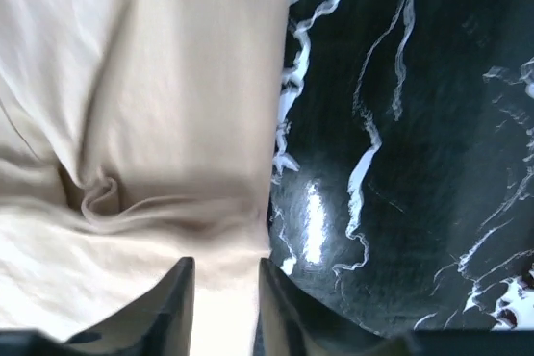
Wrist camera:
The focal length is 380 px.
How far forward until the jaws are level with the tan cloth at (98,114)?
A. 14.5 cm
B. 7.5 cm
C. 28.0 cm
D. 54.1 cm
B
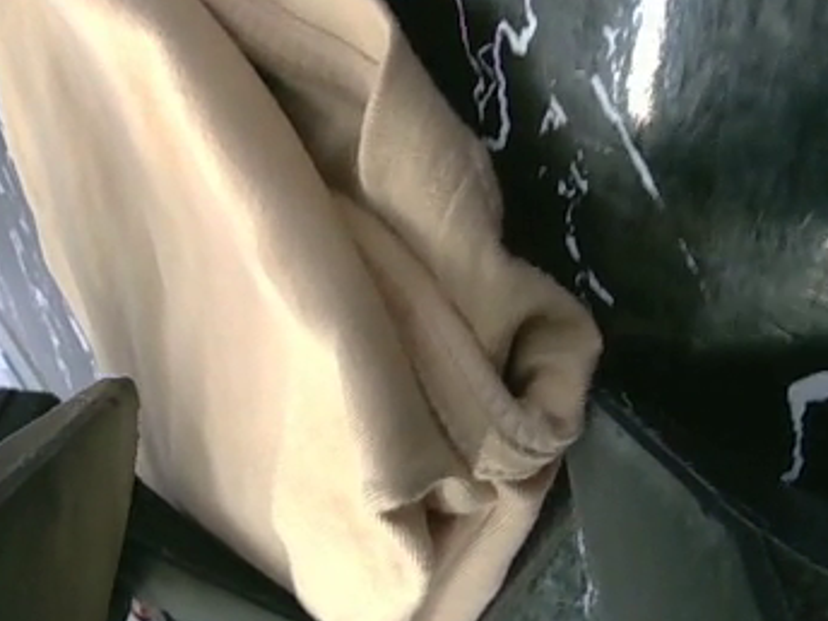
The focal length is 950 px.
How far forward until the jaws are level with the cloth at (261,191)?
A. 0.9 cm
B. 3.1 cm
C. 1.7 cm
B
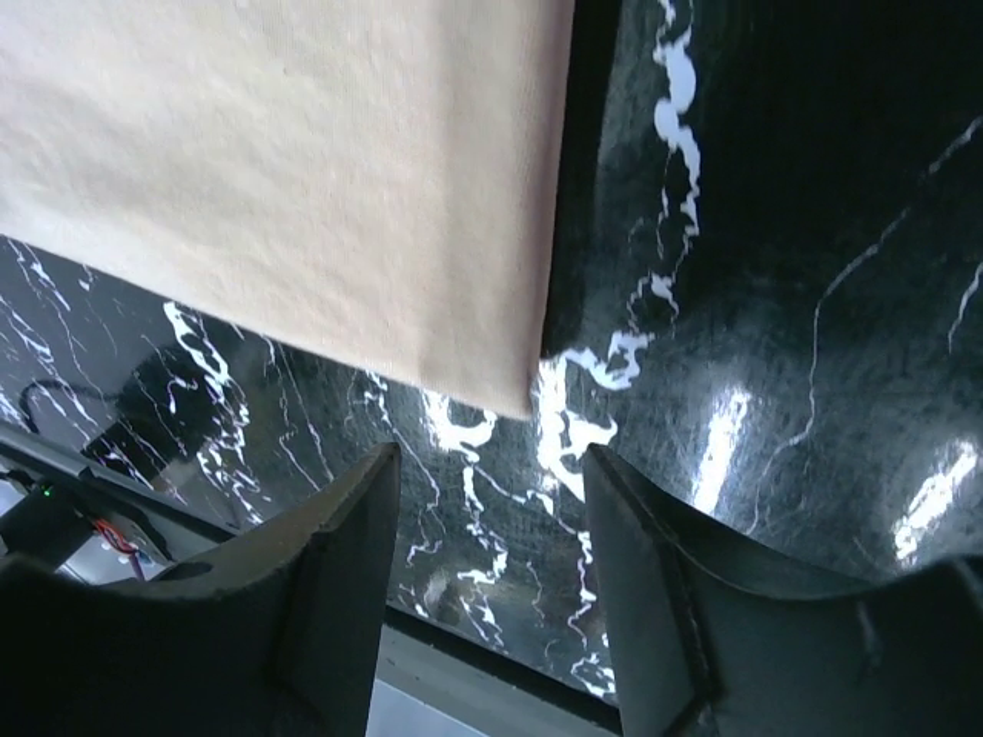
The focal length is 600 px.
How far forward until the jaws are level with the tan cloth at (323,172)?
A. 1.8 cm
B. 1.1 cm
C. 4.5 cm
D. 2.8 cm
C
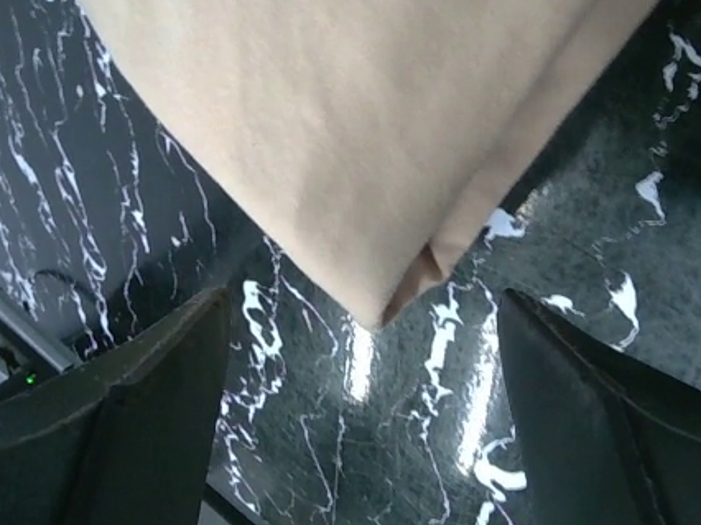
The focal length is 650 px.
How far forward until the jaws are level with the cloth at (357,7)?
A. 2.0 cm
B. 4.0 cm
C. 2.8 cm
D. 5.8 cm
D
